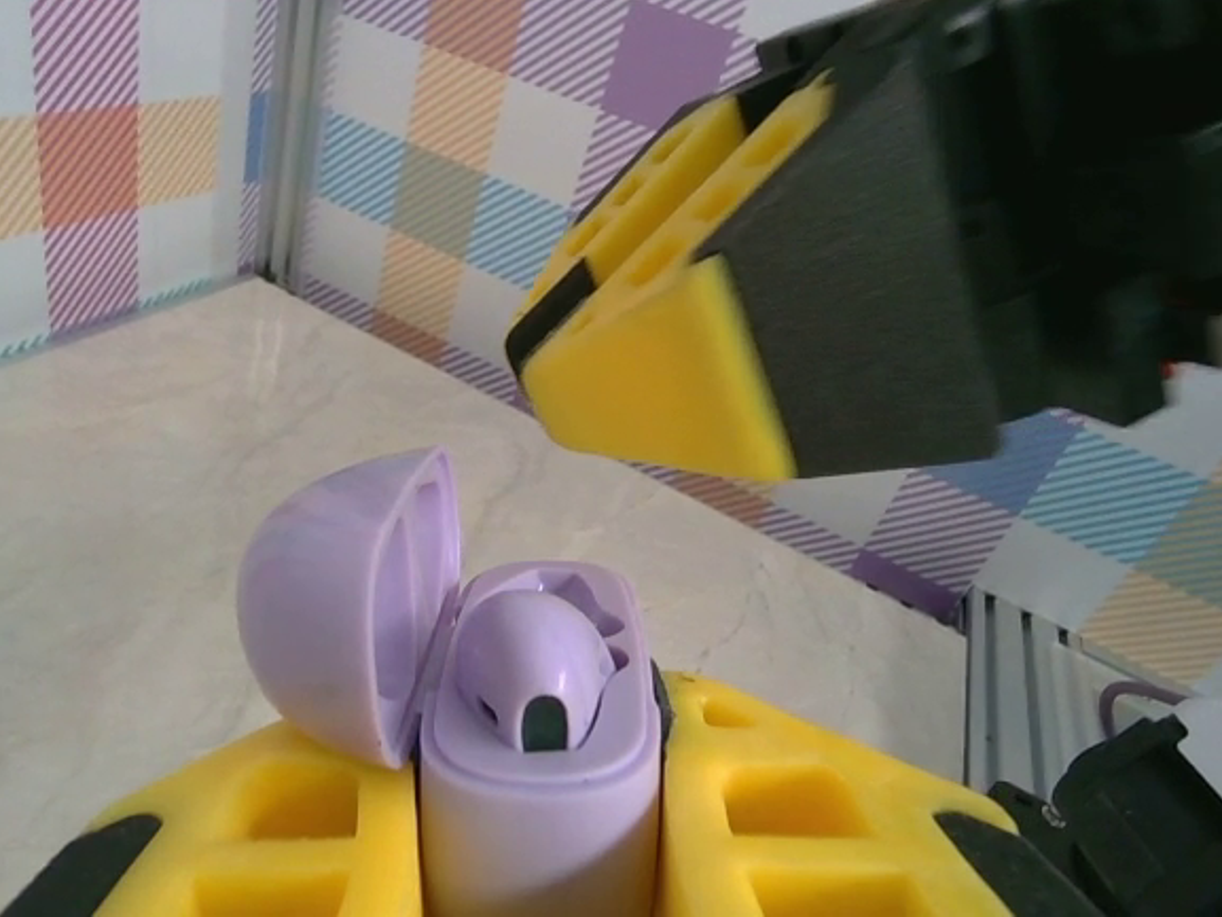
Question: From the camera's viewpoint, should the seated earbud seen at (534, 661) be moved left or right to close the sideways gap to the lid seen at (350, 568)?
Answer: left

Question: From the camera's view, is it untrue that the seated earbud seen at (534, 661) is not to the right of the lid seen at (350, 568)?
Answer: yes

